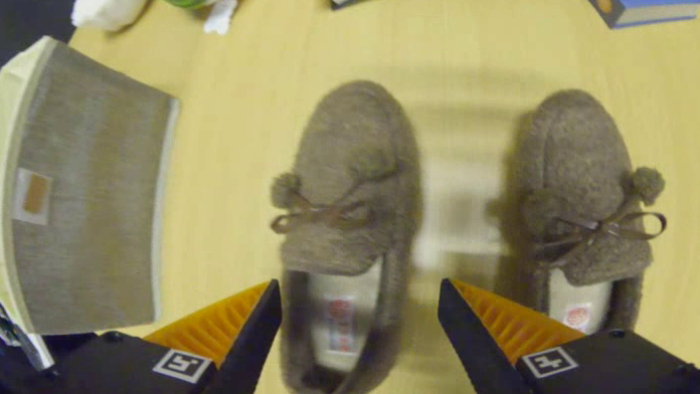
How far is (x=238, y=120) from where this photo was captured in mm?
272

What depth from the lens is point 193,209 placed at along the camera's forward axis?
274 mm

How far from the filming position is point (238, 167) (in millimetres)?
266

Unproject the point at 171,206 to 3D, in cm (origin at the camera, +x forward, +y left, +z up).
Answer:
(28.2, 17.3, -1.8)

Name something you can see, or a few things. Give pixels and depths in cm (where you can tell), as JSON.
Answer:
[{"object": "closed storage box", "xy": [82, 199]}, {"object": "round wooden table", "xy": [460, 48], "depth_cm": 22.9}]

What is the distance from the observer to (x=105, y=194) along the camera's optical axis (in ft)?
0.717

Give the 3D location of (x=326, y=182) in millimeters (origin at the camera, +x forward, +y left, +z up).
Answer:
(169, 12, 9)

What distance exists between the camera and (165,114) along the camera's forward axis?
0.281m

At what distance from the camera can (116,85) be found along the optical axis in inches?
8.28

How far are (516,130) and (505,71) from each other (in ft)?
0.189

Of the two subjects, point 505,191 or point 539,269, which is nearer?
point 539,269

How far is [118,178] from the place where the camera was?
0.233 m

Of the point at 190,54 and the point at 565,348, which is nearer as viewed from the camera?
the point at 565,348

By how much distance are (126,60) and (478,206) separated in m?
0.478

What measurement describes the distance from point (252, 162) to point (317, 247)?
0.141m

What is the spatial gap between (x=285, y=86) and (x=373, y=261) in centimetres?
19.3

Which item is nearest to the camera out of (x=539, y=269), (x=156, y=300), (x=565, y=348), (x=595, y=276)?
(x=565, y=348)

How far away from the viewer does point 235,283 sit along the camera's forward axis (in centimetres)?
25.8
